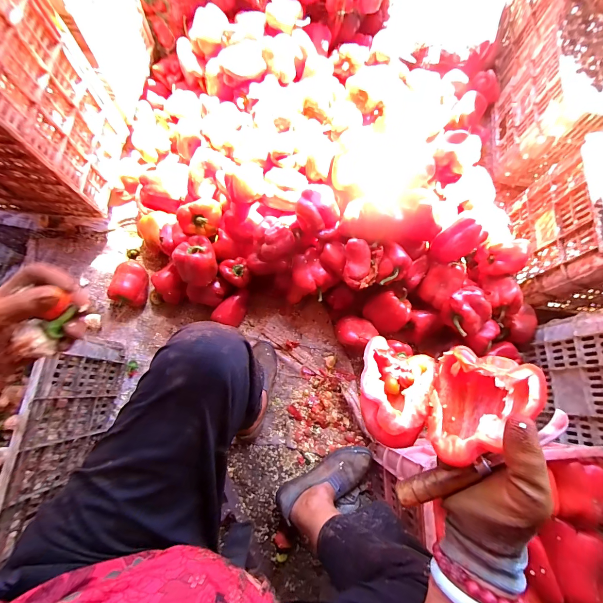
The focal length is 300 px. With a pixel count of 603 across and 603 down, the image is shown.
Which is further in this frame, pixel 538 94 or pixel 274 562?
pixel 538 94

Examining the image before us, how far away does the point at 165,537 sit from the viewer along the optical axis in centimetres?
32.5

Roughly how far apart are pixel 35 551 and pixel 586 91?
1314 mm

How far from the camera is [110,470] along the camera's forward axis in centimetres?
31.9

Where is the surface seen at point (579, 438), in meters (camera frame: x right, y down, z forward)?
(0.592, 0.294, 0.639)

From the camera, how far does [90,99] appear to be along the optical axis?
72.8cm

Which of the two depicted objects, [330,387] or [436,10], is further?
[436,10]

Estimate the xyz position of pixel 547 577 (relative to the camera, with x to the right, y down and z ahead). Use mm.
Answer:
(382, 429, 461)

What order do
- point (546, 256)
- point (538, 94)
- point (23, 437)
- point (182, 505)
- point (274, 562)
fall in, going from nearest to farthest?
point (182, 505) → point (23, 437) → point (274, 562) → point (546, 256) → point (538, 94)

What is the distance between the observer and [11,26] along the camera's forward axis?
1.733 feet

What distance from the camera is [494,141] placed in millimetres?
1031

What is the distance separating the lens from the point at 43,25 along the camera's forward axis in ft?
1.926

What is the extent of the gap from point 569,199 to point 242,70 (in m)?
0.909

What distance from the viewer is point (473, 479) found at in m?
0.287

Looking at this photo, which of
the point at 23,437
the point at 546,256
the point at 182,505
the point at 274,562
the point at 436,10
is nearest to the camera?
the point at 182,505

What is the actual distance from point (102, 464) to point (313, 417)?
0.512 meters

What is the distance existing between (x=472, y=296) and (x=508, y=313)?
135mm

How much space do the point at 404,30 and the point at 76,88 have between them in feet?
3.274

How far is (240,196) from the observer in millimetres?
693

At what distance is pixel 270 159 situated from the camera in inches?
29.12

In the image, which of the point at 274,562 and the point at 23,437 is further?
the point at 274,562

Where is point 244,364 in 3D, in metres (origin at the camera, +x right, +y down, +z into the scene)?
(-0.073, 0.082, 0.382)

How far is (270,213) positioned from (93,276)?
53.4 centimetres
